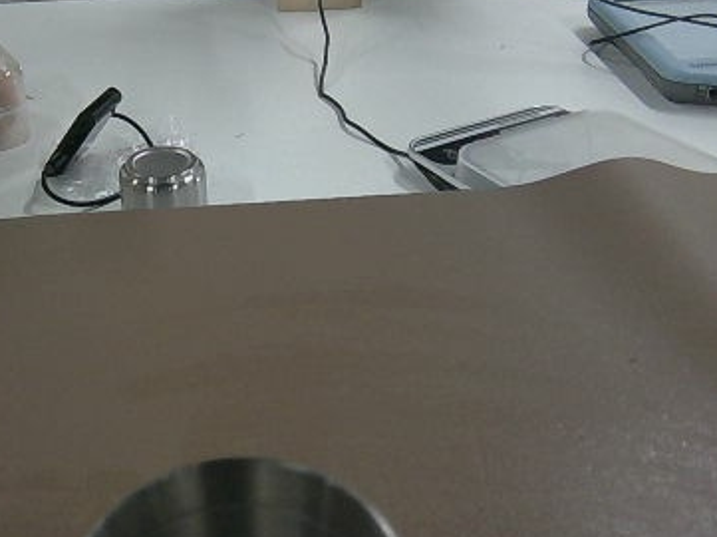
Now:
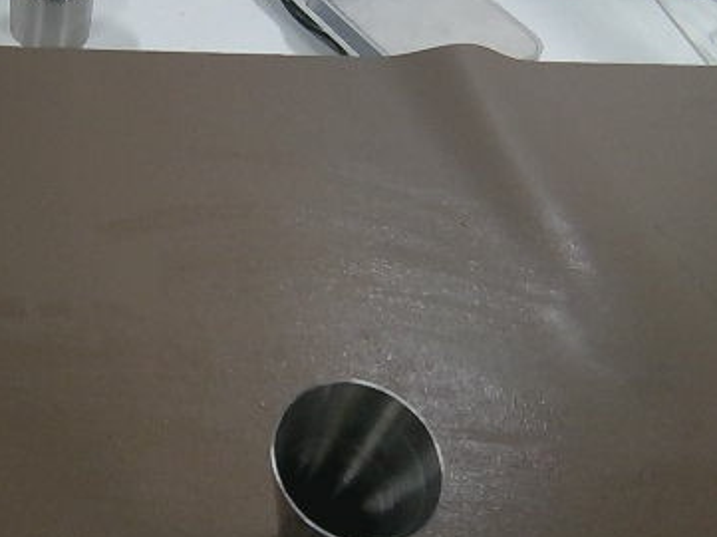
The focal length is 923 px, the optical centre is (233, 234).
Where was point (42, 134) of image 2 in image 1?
[81, 291]
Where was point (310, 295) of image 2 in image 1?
[400, 454]
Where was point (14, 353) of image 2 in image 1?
out of view
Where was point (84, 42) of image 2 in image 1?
hidden
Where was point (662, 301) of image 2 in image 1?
out of view
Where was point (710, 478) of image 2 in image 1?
out of view
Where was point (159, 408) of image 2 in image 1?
out of view
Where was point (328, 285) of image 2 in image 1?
[427, 441]
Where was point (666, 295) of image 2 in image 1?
out of view
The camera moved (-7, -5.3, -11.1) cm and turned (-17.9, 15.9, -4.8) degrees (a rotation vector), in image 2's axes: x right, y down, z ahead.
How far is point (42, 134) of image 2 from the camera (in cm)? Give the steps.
Match in image 1: (81, 291)
Lens distortion: small
With the camera's turn undone = (81, 291) rotated by (17.9, -15.9, 4.8) degrees = (-207, -39)
Shift in x = -207 − 42 = -249 px
Pixels from centre = -207 − 233 = -440 px
Depth = (focal length × move right − pixels from centre × move ahead) / shift = (923 × (-7) − (-440) × (-11.1)) / (-249) = (-6461 − 4884) / (-249) = -11345 / (-249) = 45.6 cm
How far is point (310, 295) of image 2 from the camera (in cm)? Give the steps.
Match in image 1: (400, 454)
Lens distortion: small
With the camera's turn undone = (400, 454) rotated by (17.9, -15.9, 4.8) degrees = (133, 161)
Shift in x = 133 − 310 = -177 px
Pixels from centre = 133 − 233 = -100 px
Depth = (focal length × move right − pixels from centre × move ahead) / shift = (923 × (-7) − (-100) × (-11.1)) / (-177) = (-6461 − 1110) / (-177) = -7571 / (-177) = 42.8 cm
